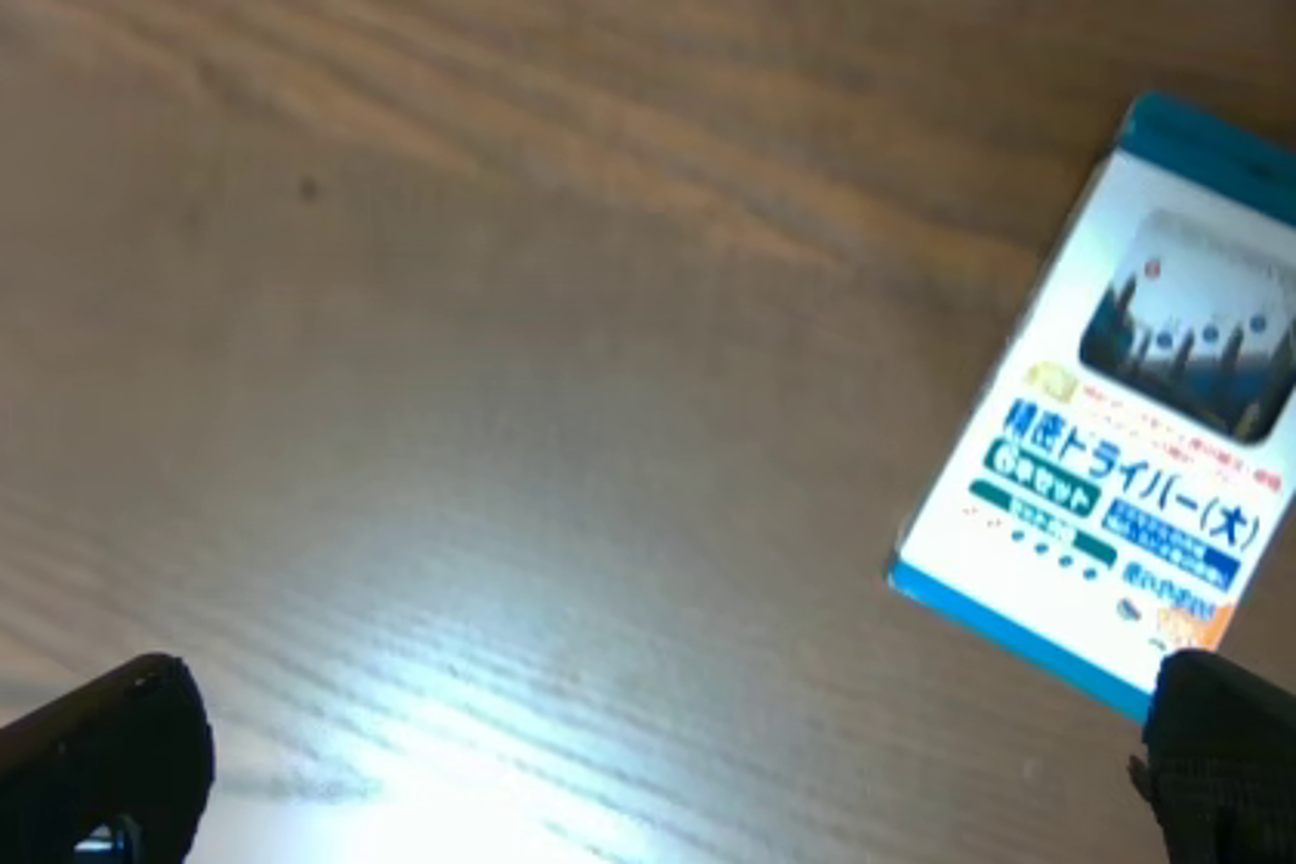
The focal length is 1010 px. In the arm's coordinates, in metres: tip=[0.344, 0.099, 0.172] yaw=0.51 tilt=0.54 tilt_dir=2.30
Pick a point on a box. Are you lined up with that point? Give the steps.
Box: pixel (1232, 276)
Spot straight below the gripper: (746, 560)
Offset right in the image ≈ 0.120 m
Offset up in the image ≈ 0.071 m
Image right, in the arm's axes = (cos(yaw), sin(yaw)) = (cos(0.51), sin(0.51)) = (0.873, 0.488)
Image up, in the arm's axes = (-sin(yaw), cos(yaw)) = (-0.488, 0.873)
Move = offset right × image right + offset up × image up = 0.120 × (0.873, 0.488) + 0.071 × (-0.488, 0.873) = (0.070, 0.121) m
Goal = tip + move = (0.344, 0.099) + (0.070, 0.121) = (0.414, 0.220) m
Distance to move = √(0.070² + 0.121²) = 0.140 m
Lined up (within 0.02 m)? 0.140 ≥ 0.02, so no
